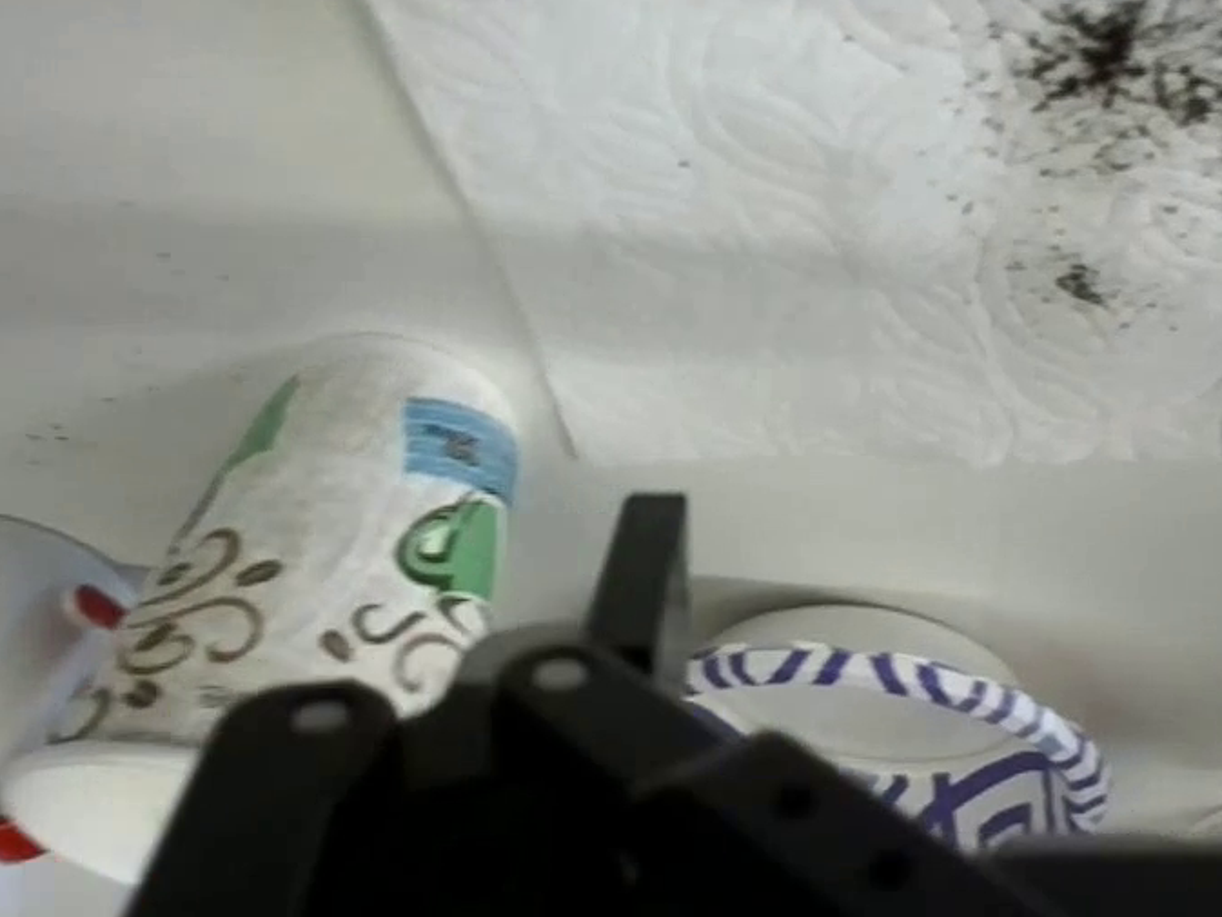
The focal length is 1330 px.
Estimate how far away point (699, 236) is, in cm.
27.6
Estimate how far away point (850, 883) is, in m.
0.083
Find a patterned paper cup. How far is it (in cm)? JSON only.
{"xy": [857, 678], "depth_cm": 34.0}
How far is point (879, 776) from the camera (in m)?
0.449
